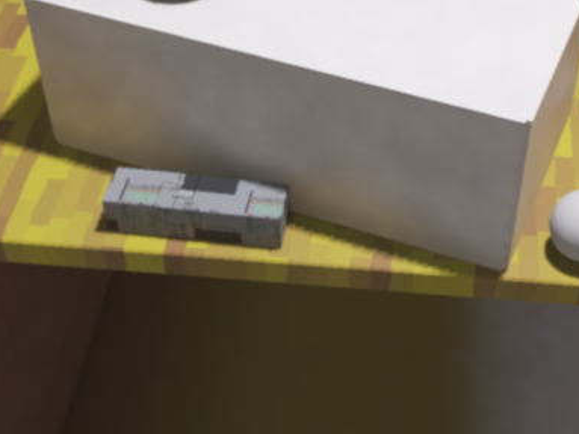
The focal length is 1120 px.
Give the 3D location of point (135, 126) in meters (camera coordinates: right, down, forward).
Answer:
(-0.145, -0.086, 1.068)

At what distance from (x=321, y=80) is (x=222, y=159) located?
0.516ft

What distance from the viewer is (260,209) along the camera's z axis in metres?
1.004

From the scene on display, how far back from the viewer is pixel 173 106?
102.8 cm

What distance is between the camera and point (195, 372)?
1.876m

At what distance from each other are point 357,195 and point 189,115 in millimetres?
170

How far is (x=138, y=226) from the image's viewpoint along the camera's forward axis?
1.033 metres

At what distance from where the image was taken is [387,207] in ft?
3.283

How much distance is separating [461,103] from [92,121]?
1.250ft

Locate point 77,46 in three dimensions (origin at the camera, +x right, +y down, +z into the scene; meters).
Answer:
(-0.191, -0.155, 1.027)

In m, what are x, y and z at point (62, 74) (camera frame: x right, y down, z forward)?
(-0.212, -0.133, 1.061)

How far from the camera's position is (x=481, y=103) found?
0.891 meters

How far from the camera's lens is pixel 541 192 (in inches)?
41.92

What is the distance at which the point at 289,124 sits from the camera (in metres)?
0.982

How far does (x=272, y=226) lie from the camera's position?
100.2cm

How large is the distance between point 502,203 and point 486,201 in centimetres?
1.5
